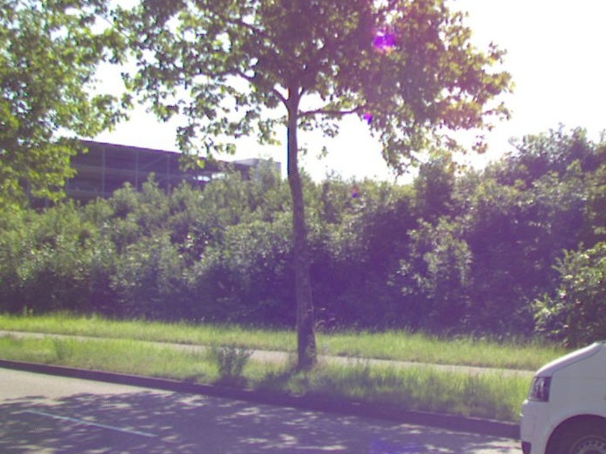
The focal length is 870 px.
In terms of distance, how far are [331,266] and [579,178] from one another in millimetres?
9042

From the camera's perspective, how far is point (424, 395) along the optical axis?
11548 mm

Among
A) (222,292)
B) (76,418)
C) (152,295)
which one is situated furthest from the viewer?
(152,295)

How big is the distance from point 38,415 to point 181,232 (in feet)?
98.6

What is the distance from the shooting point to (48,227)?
157 ft

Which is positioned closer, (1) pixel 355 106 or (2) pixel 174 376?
(2) pixel 174 376

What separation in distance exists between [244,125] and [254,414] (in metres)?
8.17

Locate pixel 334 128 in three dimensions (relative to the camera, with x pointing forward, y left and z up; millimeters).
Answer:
(18220, -658, 1977)

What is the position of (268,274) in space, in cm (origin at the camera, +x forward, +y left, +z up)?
(3086, 119, -164)

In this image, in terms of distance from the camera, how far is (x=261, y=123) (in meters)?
18.5

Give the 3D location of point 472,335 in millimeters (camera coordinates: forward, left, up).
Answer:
(24146, -4724, -2947)

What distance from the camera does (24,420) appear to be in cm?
1073

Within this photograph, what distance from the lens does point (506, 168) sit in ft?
102

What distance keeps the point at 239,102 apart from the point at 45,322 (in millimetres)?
21823

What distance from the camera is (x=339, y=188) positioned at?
35477mm

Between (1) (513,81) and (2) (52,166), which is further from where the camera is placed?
(2) (52,166)

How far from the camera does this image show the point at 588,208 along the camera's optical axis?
85.2 feet

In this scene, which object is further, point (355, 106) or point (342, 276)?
point (342, 276)

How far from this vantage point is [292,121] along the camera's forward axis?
1558 centimetres

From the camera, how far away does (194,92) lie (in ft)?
56.0

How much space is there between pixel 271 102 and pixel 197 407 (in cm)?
790

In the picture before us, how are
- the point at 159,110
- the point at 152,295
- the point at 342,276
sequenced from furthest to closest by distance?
the point at 152,295
the point at 342,276
the point at 159,110

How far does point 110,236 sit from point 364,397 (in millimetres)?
33769
